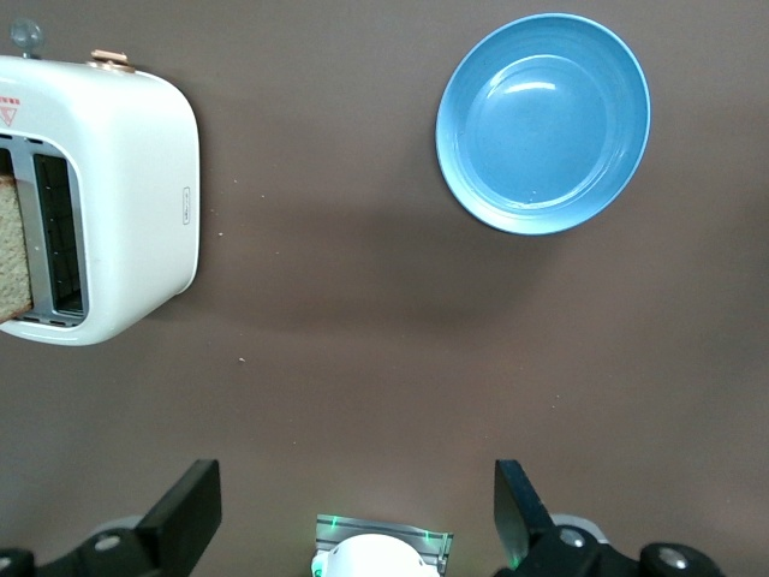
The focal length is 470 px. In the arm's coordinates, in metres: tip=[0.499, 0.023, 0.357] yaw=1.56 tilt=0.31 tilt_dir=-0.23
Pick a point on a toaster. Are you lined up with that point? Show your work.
Toaster: at (100, 149)
Going straight down, the gripper lands at: (402, 220)
Gap right in the image ≈ -0.213 m
Gap up in the image ≈ 0.091 m
Image right, in the arm's axes = (cos(yaw), sin(yaw)) = (cos(1.56), sin(1.56)) = (0.011, 1.000)
Image up, in the arm's axes = (-sin(yaw), cos(yaw)) = (-1.000, 0.011)
Move = gap right · image right + gap up · image up = -0.213 · (0.011, 1.000) + 0.091 · (-1.000, 0.011) = (-0.093, -0.212) m
Target = tip + move = (0.499, 0.023) + (-0.093, -0.212) = (0.406, -0.189) m
Distance to move = √((-0.093)² + (-0.212)²) = 0.232 m
Lined up (within 0.02 m)? 0.232 ≥ 0.02, so no
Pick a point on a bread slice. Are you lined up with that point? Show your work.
Bread slice: at (15, 269)
Going straight down, the gripper lands at: (402, 220)
Gap right in the image ≈ -0.295 m
Gap up in the image ≈ 0.003 m
Image right, in the arm's axes = (cos(yaw), sin(yaw)) = (cos(1.56), sin(1.56)) = (0.011, 1.000)
Image up, in the arm's axes = (-sin(yaw), cos(yaw)) = (-1.000, 0.011)
Move = gap right · image right + gap up · image up = -0.295 · (0.011, 1.000) + 0.003 · (-1.000, 0.011) = (-0.006, -0.295) m
Target = tip + move = (0.499, 0.023) + (-0.006, -0.295) = (0.493, -0.272) m
Distance to move = √((-0.006)² + (-0.295)²) = 0.295 m
Lined up (within 0.02 m)? 0.295 ≥ 0.02, so no
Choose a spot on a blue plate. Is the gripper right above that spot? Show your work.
Blue plate: at (546, 108)
Going straight down, the gripper lands at: (402, 220)
Gap right in the image ≈ 0.141 m
Gap up in the image ≈ 0.111 m
Image right, in the arm's axes = (cos(yaw), sin(yaw)) = (cos(1.56), sin(1.56)) = (0.011, 1.000)
Image up, in the arm's axes = (-sin(yaw), cos(yaw)) = (-1.000, 0.011)
Move = gap right · image right + gap up · image up = 0.141 · (0.011, 1.000) + 0.111 · (-1.000, 0.011) = (-0.109, 0.142) m
Target = tip + move = (0.499, 0.023) + (-0.109, 0.142) = (0.390, 0.165) m
Distance to move = √((-0.109)² + 0.142²) = 0.179 m
Lined up (within 0.02 m)? 0.179 ≥ 0.02, so no
